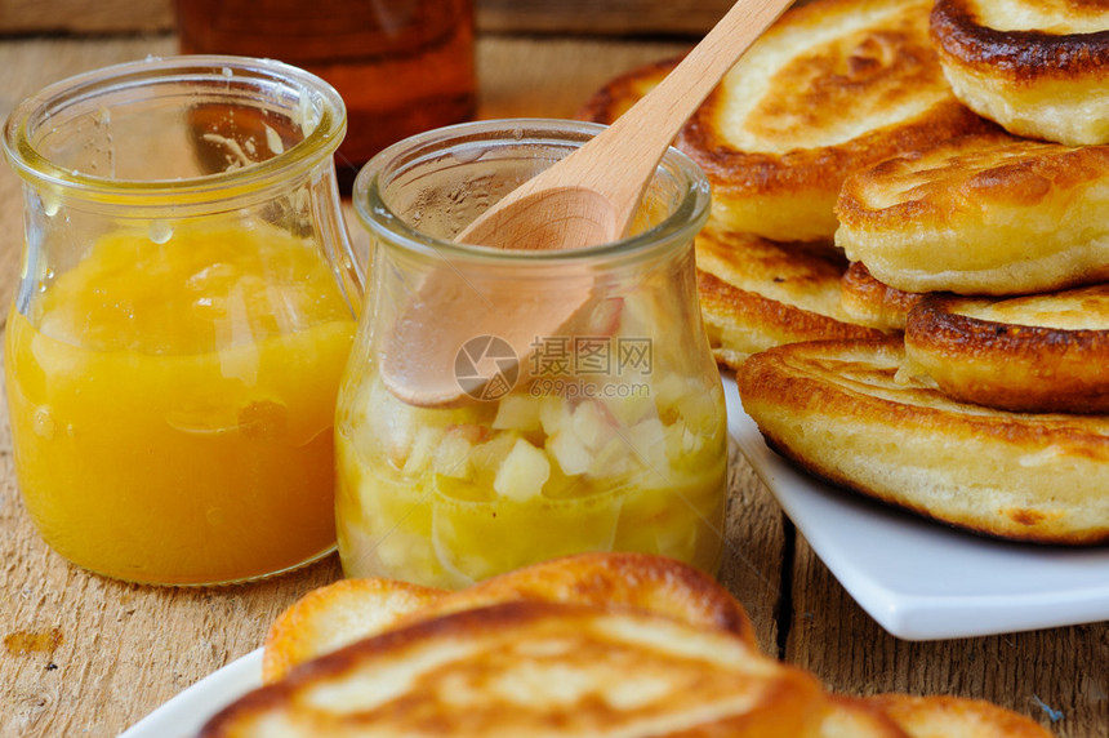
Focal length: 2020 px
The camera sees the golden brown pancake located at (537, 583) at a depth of 33.9 centimeters.
